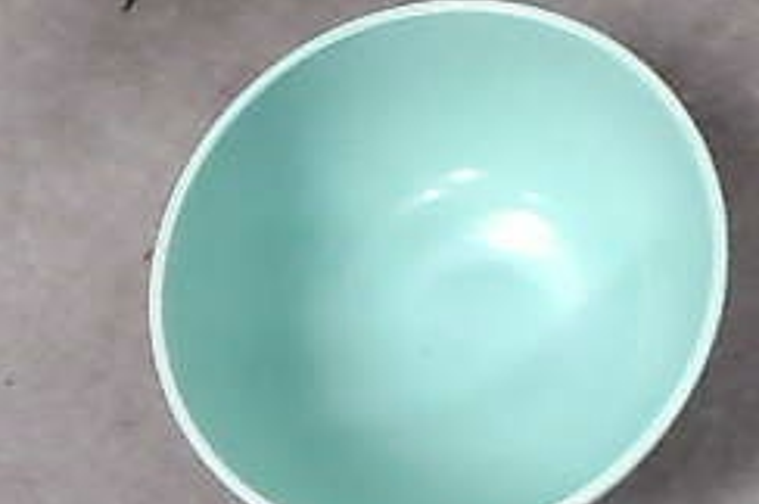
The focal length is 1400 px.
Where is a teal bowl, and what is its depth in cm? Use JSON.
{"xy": [437, 262], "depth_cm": 34.0}
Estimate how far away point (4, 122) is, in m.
0.395
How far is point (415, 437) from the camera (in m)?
0.329
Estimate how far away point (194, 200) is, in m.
0.307
